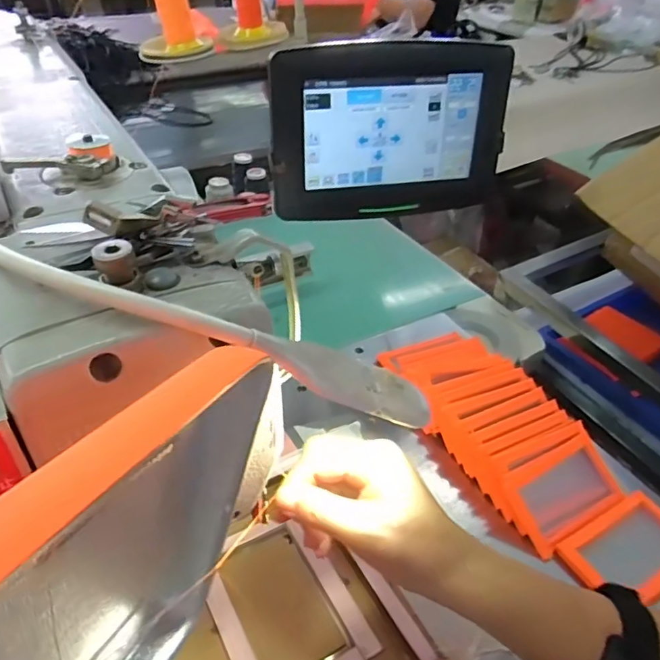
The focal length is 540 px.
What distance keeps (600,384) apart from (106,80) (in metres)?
1.37

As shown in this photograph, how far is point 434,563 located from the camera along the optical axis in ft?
0.96

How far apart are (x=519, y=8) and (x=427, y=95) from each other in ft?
7.38

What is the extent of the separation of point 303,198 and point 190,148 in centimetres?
94.3

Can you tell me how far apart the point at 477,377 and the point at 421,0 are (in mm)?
1751

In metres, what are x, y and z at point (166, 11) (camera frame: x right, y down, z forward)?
(-0.250, -0.485, 0.827)

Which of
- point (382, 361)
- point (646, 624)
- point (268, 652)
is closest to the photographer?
point (646, 624)

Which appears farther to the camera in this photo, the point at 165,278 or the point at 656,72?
the point at 656,72

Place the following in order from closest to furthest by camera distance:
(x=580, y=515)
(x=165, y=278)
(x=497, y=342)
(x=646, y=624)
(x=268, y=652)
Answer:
(x=165, y=278)
(x=646, y=624)
(x=268, y=652)
(x=580, y=515)
(x=497, y=342)

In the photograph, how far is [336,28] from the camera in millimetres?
1298

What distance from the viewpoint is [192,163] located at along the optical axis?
1314mm

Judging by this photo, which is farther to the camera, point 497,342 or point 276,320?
point 497,342

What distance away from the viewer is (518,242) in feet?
5.38

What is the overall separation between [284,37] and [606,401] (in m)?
0.78

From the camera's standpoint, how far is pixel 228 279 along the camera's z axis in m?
0.25

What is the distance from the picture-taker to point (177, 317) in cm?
21.4

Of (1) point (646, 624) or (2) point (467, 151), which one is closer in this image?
(1) point (646, 624)

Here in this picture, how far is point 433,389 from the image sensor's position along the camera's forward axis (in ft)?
1.68

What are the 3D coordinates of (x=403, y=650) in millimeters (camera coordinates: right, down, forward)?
(50, 217, 358)

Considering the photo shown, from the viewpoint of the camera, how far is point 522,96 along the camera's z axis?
1648mm

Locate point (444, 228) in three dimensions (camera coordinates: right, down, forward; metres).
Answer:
(0.295, -0.260, 1.404)

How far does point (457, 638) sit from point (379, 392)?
21.4 centimetres

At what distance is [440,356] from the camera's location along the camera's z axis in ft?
1.82
